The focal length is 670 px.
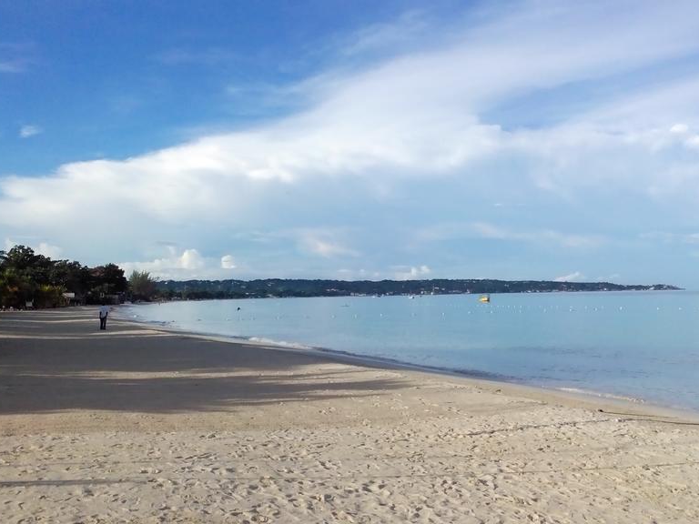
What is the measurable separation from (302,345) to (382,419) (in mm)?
24779

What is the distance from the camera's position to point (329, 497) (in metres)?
6.21

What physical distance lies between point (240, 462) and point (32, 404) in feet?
18.1

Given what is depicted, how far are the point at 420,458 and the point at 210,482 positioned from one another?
2.68m

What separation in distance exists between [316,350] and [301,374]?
42.5ft

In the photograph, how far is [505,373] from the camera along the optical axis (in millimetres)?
22698

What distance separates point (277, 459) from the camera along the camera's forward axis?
7643mm

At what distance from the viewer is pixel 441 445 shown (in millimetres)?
8850

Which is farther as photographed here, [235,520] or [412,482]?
[412,482]

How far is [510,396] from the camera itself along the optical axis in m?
14.8

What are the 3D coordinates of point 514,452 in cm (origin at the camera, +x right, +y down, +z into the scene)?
(212, 245, 853)

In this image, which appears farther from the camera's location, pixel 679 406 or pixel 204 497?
pixel 679 406

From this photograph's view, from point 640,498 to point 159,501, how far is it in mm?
4646

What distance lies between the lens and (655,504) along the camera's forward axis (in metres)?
6.50

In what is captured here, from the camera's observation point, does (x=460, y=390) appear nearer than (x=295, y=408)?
No

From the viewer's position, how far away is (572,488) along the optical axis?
6895 mm

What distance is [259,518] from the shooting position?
18.1ft

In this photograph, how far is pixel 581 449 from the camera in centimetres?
886

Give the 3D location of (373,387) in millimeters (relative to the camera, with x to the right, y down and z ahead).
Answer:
(566, 2908, 15583)

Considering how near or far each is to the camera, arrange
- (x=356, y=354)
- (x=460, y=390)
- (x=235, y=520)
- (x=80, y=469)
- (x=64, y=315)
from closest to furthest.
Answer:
(x=235, y=520)
(x=80, y=469)
(x=460, y=390)
(x=356, y=354)
(x=64, y=315)

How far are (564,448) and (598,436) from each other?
1316mm

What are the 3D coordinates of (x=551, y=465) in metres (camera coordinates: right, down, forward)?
(2.39, 2.42, 7.87)

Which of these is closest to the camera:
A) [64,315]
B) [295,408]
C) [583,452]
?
[583,452]
